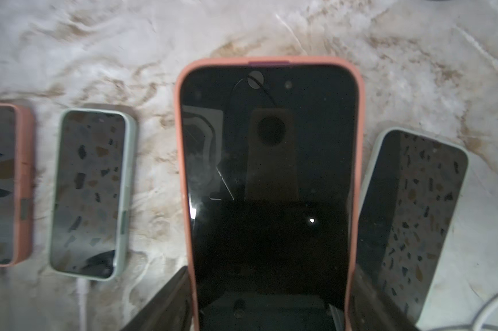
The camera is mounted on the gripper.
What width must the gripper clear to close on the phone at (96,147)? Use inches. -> Something like 2.9 inches.
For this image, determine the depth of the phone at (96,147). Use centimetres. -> It's 18.0 centimetres away.
